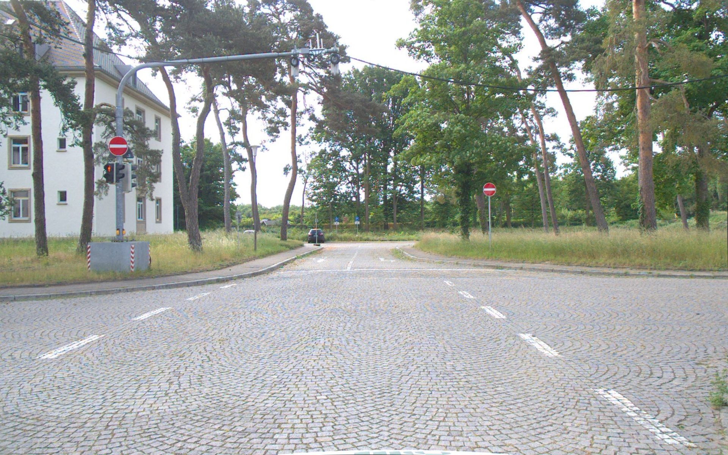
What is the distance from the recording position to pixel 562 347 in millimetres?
7786

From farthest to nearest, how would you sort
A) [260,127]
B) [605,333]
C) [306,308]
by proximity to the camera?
[260,127] → [306,308] → [605,333]

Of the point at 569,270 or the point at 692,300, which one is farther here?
the point at 569,270

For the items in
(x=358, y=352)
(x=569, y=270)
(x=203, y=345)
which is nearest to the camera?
(x=358, y=352)

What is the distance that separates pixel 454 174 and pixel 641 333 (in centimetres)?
2585

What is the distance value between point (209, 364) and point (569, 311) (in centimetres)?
680

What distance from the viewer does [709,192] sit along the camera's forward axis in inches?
1263

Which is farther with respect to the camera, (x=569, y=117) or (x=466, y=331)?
(x=569, y=117)

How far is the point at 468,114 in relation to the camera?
3258 cm

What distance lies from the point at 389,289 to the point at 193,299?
4.71 meters

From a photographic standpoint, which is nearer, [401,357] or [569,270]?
[401,357]

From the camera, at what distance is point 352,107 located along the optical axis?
4445cm

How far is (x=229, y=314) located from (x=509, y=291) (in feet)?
23.0

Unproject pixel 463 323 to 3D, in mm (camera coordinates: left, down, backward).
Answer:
(-1480, 1503, -9724)

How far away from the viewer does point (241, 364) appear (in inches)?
271

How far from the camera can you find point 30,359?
736 cm

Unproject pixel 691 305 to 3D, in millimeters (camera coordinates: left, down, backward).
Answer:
(-6054, 1472, -11541)

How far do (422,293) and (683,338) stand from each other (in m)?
6.55

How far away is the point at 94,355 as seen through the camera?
759cm

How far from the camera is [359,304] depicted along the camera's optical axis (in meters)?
12.1

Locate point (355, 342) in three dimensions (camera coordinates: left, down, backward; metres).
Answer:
(0.19, 1.50, -8.12)

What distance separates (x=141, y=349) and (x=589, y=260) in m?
18.7

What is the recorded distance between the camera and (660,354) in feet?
23.9
